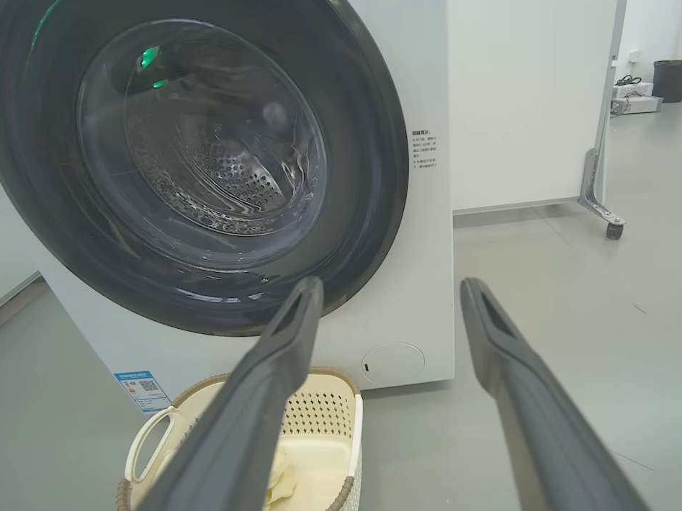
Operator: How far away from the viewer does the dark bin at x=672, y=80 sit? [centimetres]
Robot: 224.0 cm.
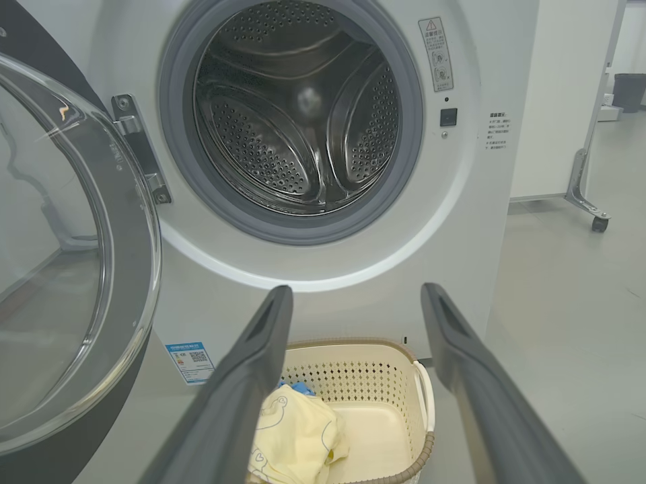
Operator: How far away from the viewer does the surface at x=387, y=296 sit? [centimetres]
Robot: 53.2 cm.
